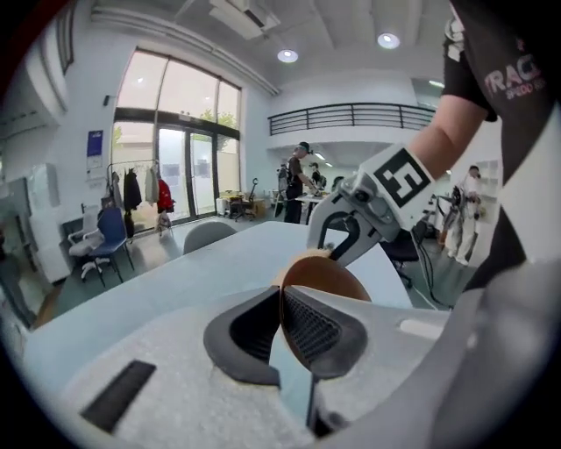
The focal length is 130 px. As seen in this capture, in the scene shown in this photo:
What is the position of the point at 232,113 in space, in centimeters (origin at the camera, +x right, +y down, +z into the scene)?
(-163.9, -364.4, 365.3)

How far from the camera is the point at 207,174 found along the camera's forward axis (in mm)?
3387

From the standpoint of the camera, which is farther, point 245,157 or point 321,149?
point 321,149

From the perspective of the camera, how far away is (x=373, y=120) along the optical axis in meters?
2.92

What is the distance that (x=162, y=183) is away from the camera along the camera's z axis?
2.09 m

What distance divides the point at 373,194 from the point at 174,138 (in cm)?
410.9

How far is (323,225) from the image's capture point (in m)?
0.18

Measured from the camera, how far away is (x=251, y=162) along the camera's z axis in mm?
4183

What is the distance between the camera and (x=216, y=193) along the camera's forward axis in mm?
3669

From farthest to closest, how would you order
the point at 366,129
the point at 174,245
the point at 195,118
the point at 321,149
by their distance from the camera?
the point at 321,149
the point at 366,129
the point at 195,118
the point at 174,245

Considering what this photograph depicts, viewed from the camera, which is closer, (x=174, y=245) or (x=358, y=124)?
(x=174, y=245)

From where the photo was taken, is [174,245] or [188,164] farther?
[188,164]

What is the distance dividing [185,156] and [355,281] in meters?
4.04

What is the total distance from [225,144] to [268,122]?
7.215 feet

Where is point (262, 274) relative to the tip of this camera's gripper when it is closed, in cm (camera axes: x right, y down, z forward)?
(-5.9, 9.8, 24.3)

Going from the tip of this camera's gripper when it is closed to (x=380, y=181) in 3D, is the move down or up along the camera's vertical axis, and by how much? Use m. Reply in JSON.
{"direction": "up", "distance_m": 0.099}

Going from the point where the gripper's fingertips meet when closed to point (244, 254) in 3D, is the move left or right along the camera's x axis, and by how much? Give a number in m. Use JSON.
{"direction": "left", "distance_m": 0.133}

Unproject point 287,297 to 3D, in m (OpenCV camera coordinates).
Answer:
(0.005, 0.062, 0.096)

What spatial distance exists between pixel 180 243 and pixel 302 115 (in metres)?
5.31

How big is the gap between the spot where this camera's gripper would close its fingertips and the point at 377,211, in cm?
13.6

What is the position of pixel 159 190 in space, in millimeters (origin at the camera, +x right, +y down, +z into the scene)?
(-2362, -574, 2026)

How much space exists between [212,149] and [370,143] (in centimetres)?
477.2

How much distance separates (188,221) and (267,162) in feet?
11.28

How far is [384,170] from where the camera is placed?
13.0cm

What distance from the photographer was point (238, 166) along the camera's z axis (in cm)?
419.1

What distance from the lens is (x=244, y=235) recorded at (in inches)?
23.98

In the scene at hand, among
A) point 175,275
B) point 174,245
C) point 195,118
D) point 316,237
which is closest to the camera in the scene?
point 316,237
